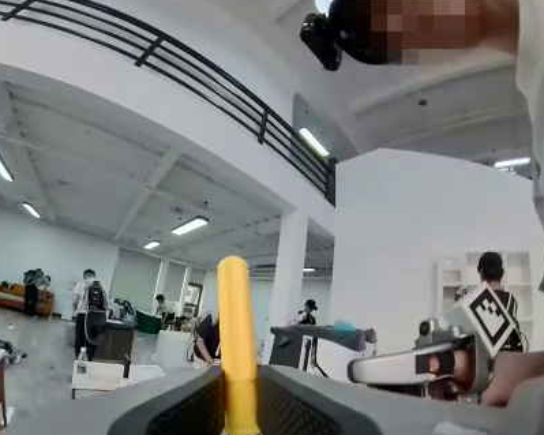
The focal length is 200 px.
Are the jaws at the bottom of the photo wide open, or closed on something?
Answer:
Closed on something
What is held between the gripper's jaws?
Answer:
A yellow, rod-like object
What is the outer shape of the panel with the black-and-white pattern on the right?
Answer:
Square, tilted like a diamond
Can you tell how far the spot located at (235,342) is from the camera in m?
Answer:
approximately 0.10 metres
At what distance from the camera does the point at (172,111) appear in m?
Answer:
approximately 1.57 metres
